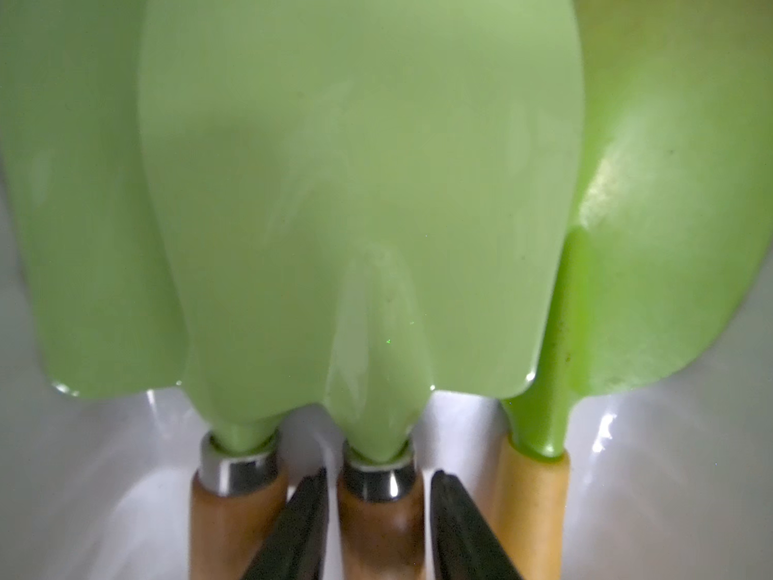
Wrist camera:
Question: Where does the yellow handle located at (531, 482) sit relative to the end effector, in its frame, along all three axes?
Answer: You'd move 39 millimeters to the right, 13 millimeters up and 5 millimeters back.

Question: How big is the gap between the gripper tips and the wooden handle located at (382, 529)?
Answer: The fingertips are 17 millimeters from the wooden handle located at (382, 529).

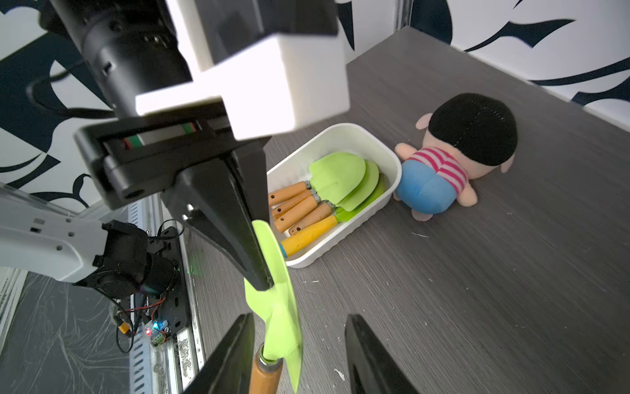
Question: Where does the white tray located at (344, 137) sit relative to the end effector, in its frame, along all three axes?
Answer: You'd move 71 millimeters to the right, 0 millimeters up and 349 millimeters forward.

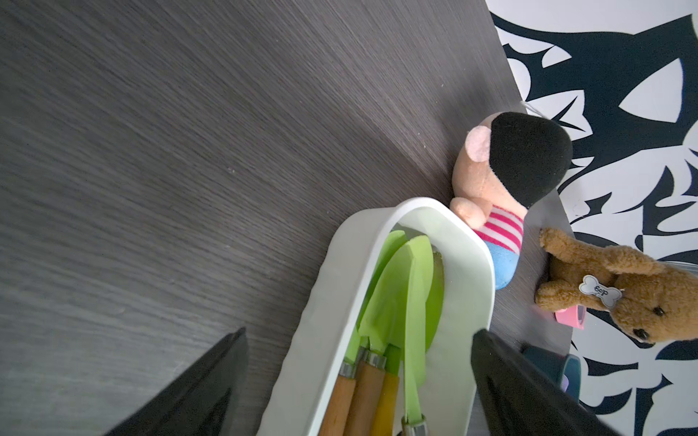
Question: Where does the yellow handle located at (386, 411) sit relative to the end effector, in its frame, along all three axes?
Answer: You'd move 23 millimeters to the right, 114 millimeters down and 33 millimeters forward.

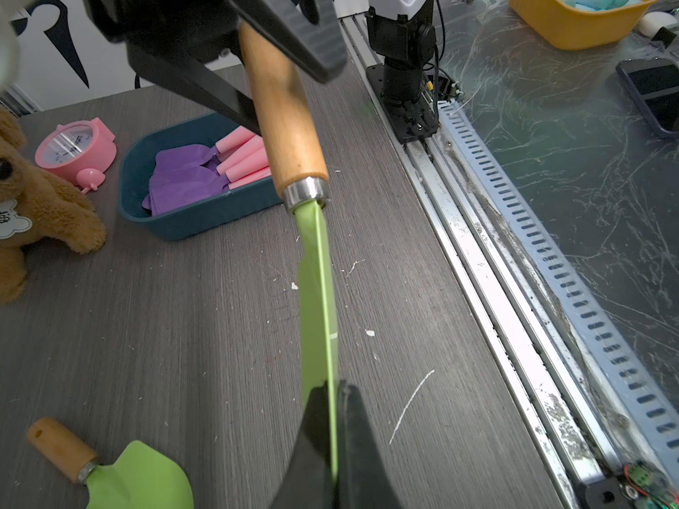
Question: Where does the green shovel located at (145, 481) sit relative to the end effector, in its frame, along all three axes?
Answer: You'd move 168 millimeters to the left, 215 millimeters down and 81 millimeters forward.

